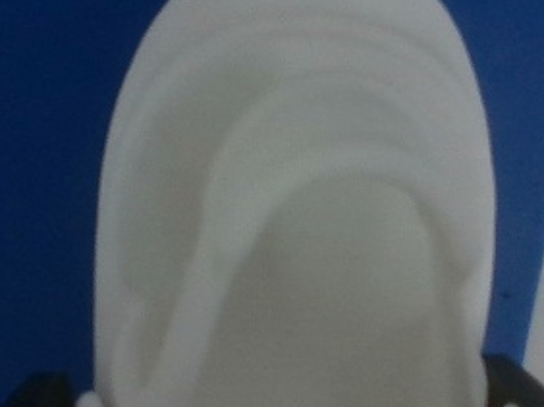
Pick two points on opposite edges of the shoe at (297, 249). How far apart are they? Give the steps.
Physical span ≈ 5.5 cm
Edge pixels: (97, 249), (492, 249)
Span in pixels = 492 - 97 = 395 px
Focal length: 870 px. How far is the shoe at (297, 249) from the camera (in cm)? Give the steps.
Distance = focal length * physical span / span in pixels = 870 * 5.5 / 395 = 12.1 cm
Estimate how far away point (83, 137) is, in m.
0.114
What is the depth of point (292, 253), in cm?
11.8
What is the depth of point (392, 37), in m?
0.113
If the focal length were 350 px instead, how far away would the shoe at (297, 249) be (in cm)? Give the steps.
Distance = focal length * physical span / span in pixels = 350 * 5.5 / 395 = 4.9 cm
